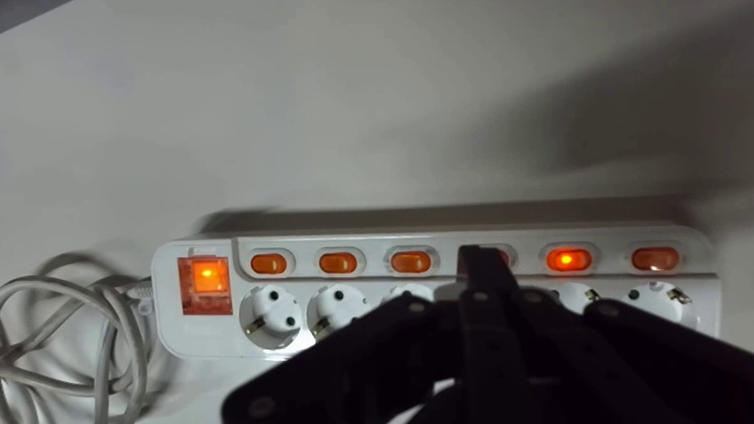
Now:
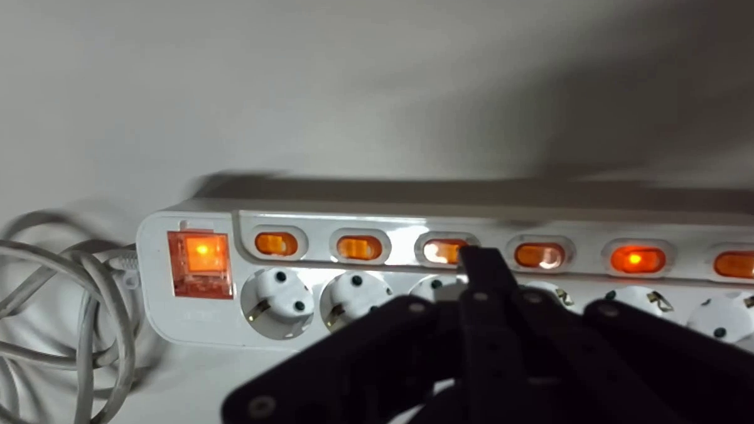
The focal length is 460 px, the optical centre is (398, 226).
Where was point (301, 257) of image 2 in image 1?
[289, 274]
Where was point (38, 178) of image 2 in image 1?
[69, 224]
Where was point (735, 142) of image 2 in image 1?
[646, 161]
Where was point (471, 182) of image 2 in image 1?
[433, 207]
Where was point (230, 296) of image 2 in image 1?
[230, 312]
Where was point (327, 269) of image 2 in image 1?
[312, 283]
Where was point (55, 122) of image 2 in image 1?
[86, 176]
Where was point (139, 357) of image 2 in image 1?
[150, 382]
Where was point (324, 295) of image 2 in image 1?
[310, 308]
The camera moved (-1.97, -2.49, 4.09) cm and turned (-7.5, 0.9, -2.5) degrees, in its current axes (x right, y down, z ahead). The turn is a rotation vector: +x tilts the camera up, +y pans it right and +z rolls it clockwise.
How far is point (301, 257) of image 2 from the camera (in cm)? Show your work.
In image 1: (289, 274)
Lens distortion: small
Corrected for the turn = (289, 274) rotated by (7.5, -0.9, 2.5) degrees = (281, 209)
Disparity in y = 209 - 257 = -48 px
Pixels from centre = 209 - 226 = -17 px
Depth = (focal length * move down - pixels from centre * move ahead) / disparity = (460 * (-2.49) - (-17) * 4.09) / (-48) = (-1145.4 - (-69.53)) / (-48) = -1075.87 / (-48) = 22.4 cm
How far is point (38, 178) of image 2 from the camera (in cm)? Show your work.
In image 1: (69, 224)
Lens distortion: small
Corrected for the turn = (69, 224) rotated by (7.5, -0.9, 2.5) degrees = (56, 148)
Disparity in y = 148 - 178 = -30 px
Pixels from centre = 148 - 226 = -78 px
Depth = (focal length * move down - pixels from centre * move ahead) / disparity = (460 * (-2.49) - (-78) * 4.09) / (-30) = (-1145.4 - (-319.02)) / (-30) = -826.38 / (-30) = 27.5 cm
